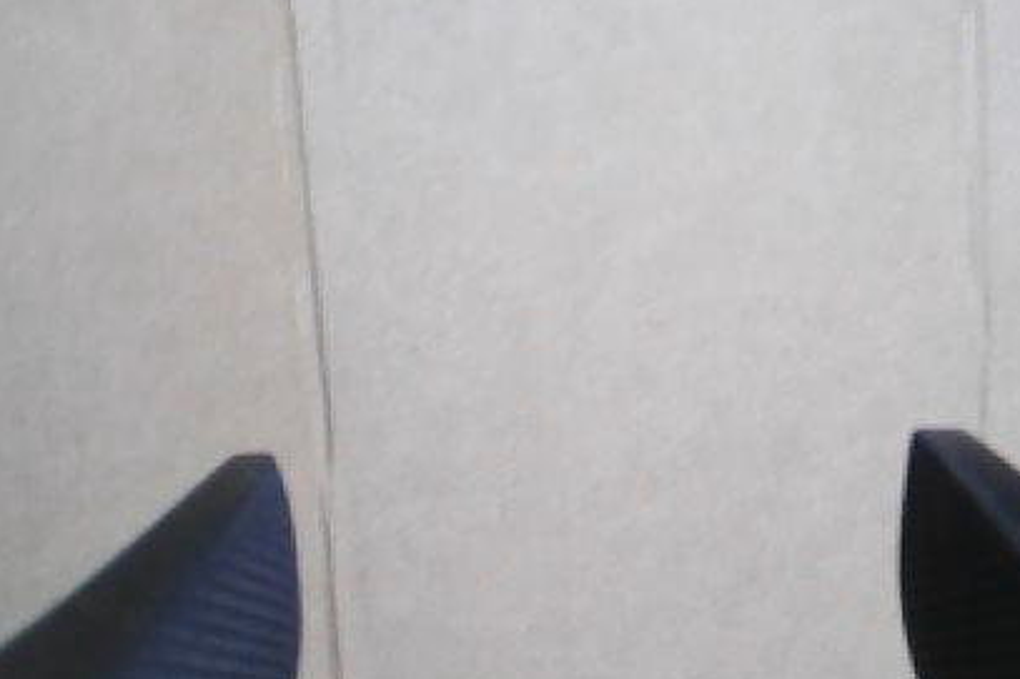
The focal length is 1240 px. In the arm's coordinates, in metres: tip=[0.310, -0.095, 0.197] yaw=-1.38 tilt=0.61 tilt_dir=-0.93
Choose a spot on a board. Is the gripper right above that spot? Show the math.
Board: at (622, 43)
Where the gripper would land: (216, 326)
Error right in the image ≈ 0.091 m
Error up in the image ≈ 0.051 m
Image right, in the arm's axes = (cos(yaw), sin(yaw)) = (cos(-1.38), sin(-1.38)) = (0.190, -0.982)
Image up, in the arm's axes = (-sin(yaw), cos(yaw)) = (0.982, 0.190)
Move = error right × image right + error up × image up = 0.091 × (0.190, -0.982) + 0.051 × (0.982, 0.190) = (0.067, -0.080) m
Goal = tip + move = (0.310, -0.095) + (0.067, -0.080) = (0.377, -0.175) m
Length of the move = √(0.067² + (-0.080)²) = 0.104 m
Lined up (within 0.02 m)? 0.104 ≥ 0.02, so no
